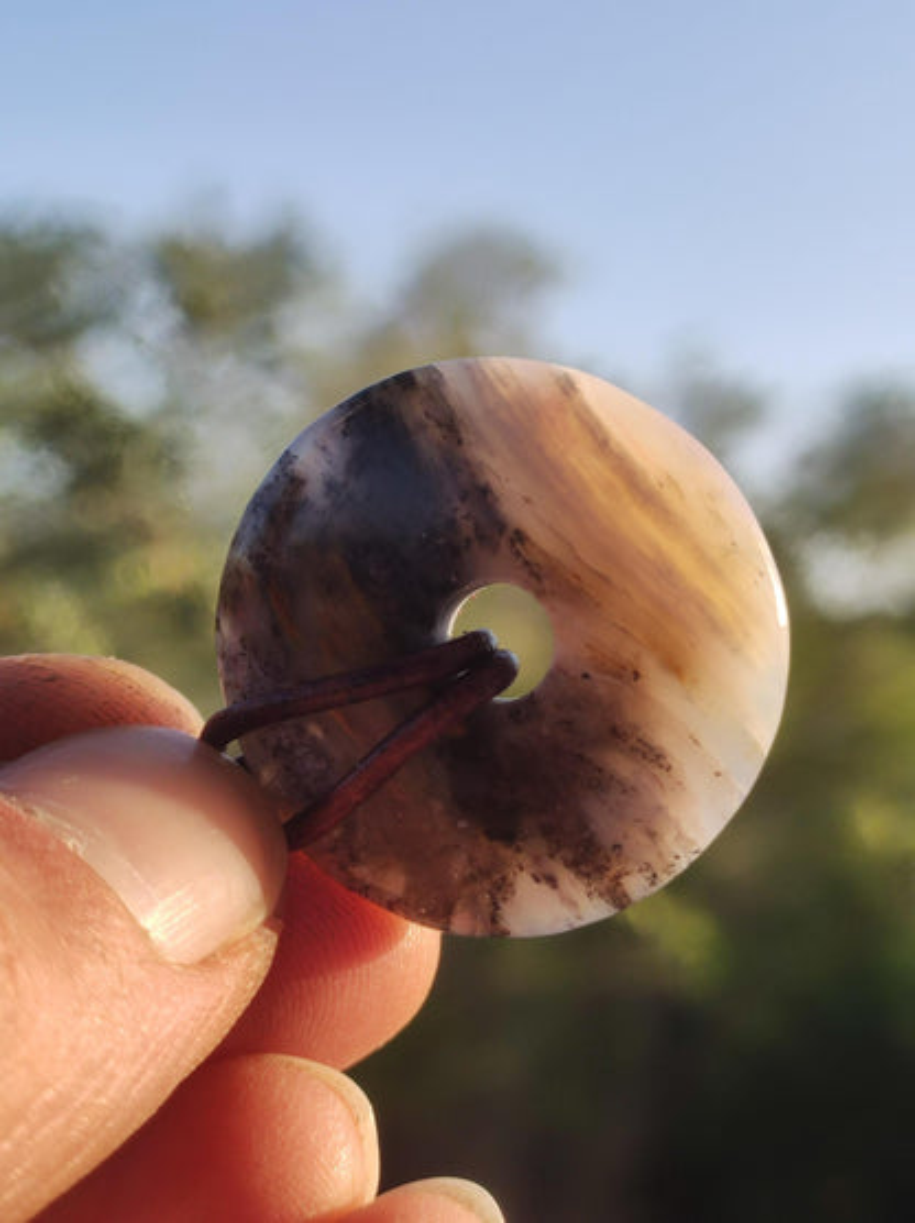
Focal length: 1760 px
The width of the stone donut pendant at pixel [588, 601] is 0.040 m.
